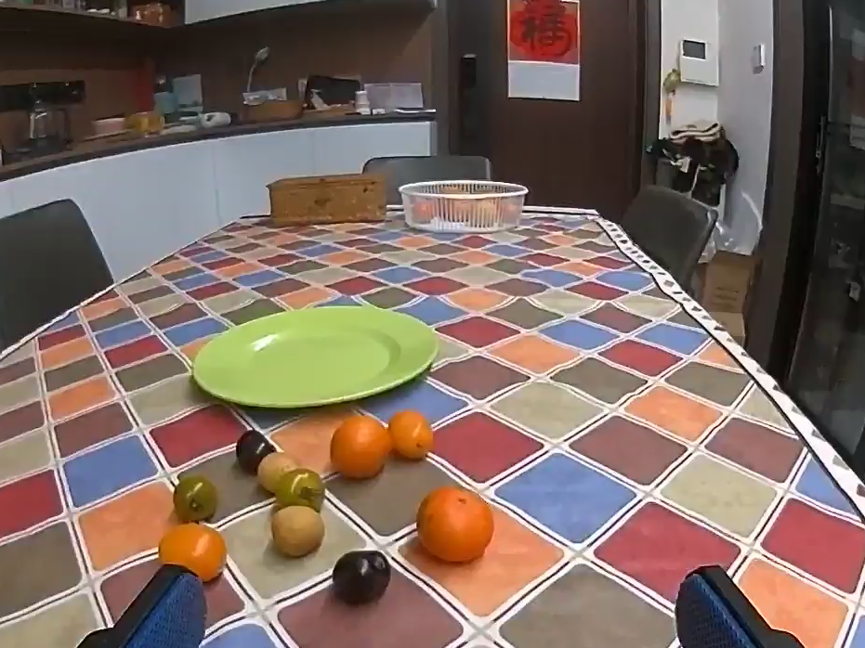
[request] Determine the physical width of the small orange @ (456, 523).
[reply] 3.9 centimetres.
[request] Estimate depth: the white basket @ (430, 204).
[reply] 105.4 centimetres.
[request] camera to the green plate @ (311, 356) distance pls
[reply] 51.8 centimetres.
